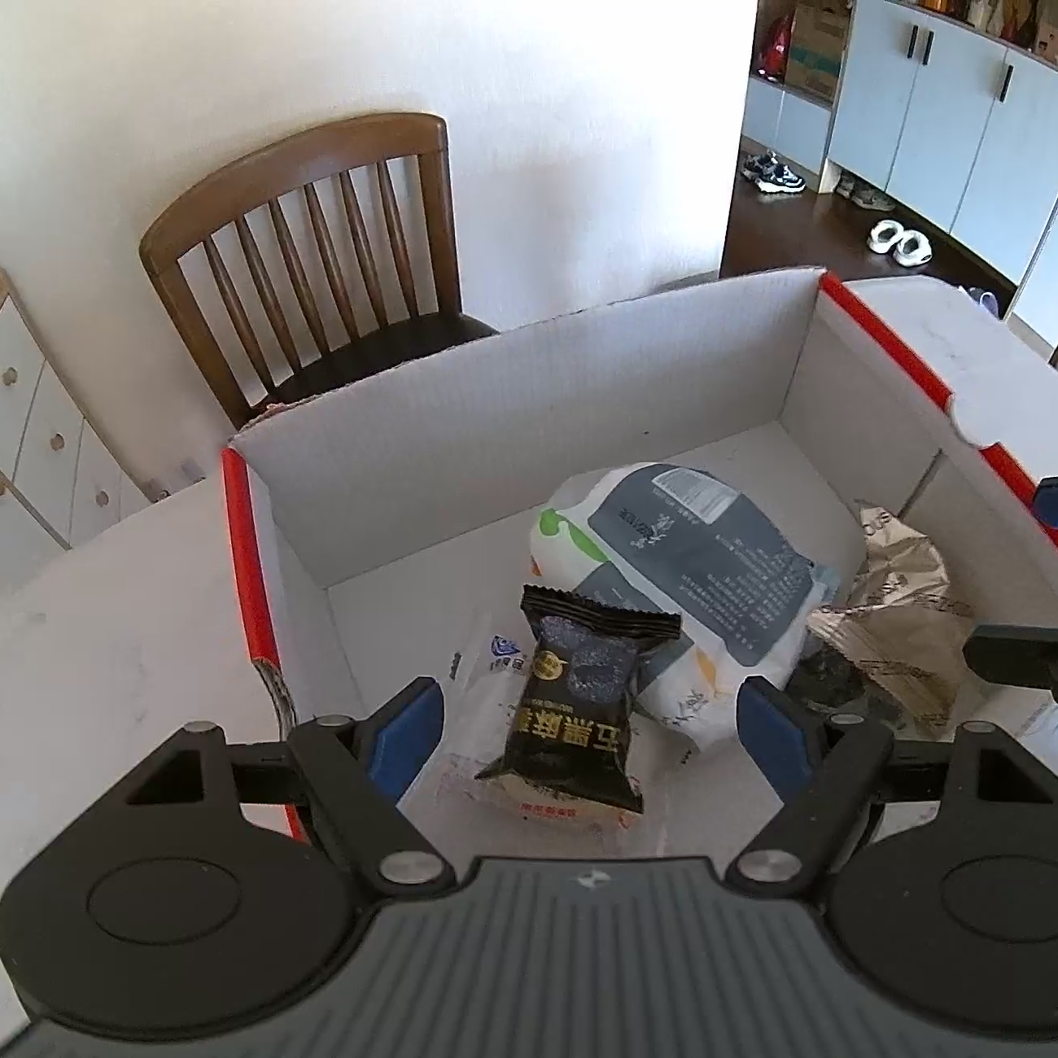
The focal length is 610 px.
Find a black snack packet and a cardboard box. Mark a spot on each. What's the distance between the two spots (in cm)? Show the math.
Black snack packet: at (574, 700), depth ≈ 18.7 cm
Cardboard box: at (517, 423), depth ≈ 25.9 cm
Offset in the image plane ≈ 10.4 cm
Depth offset = 25.9 − 18.7 = 7.2 cm
Total distance = √(offset in the image plane² + depth offset²) = √(10.4² + 7.2²) = 12.6 cm
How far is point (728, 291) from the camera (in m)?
0.249
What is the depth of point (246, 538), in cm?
17.8
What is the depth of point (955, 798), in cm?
6.7
